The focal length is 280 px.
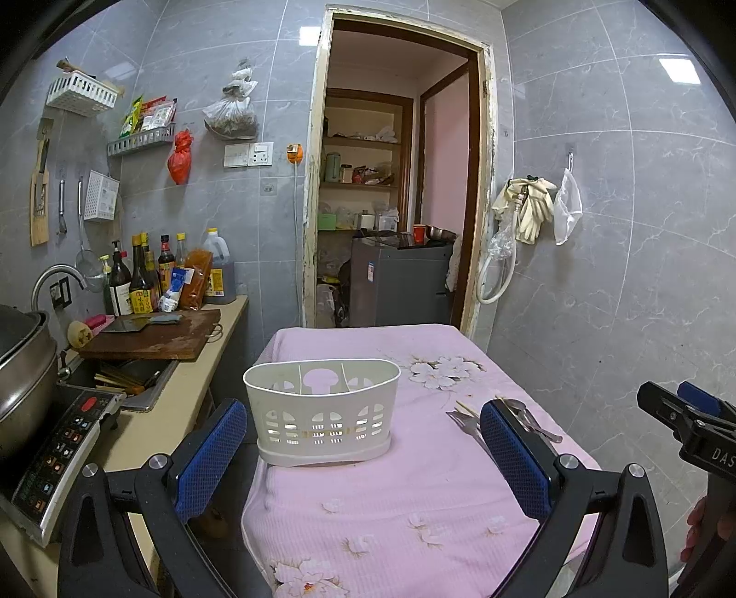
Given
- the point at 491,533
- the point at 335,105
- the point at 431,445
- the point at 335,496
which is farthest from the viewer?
the point at 335,105

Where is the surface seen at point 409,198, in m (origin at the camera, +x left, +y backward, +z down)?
(-0.370, -2.126, -0.986)

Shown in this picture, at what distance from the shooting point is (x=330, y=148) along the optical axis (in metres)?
2.003

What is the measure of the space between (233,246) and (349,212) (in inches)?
59.36

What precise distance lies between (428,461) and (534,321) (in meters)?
0.873

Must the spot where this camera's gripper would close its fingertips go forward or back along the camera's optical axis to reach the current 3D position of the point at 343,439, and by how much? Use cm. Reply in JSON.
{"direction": "forward", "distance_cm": 19.8}

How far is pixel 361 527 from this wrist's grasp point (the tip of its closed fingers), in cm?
22.1

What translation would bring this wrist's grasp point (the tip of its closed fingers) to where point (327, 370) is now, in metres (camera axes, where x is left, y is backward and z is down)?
(0.048, -0.245, 0.033)

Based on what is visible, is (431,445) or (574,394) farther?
(574,394)

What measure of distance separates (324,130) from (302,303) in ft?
5.443

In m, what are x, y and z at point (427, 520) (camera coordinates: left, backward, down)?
(-0.072, -0.253, 0.224)

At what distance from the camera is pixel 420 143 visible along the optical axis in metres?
1.887

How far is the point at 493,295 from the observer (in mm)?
1164

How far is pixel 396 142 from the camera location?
6.525ft

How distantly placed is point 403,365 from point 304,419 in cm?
33.6

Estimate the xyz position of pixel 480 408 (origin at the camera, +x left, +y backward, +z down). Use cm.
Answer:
(-20.9, -45.9, 15.7)

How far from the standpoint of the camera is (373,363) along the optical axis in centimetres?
36.8

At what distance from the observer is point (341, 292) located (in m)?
2.114

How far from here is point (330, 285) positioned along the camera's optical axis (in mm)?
2110

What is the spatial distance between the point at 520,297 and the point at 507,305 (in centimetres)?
9.3

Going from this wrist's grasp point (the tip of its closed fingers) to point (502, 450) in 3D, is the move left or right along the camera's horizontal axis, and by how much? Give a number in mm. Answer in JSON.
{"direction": "right", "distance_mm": 50}

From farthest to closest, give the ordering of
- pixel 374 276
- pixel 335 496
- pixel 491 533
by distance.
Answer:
pixel 374 276 > pixel 335 496 > pixel 491 533

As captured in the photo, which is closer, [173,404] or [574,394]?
[173,404]

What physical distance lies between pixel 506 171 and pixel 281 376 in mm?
1199

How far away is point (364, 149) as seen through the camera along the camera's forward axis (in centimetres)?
207.2

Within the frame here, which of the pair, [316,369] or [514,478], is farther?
[316,369]

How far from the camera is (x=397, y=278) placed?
147.2cm
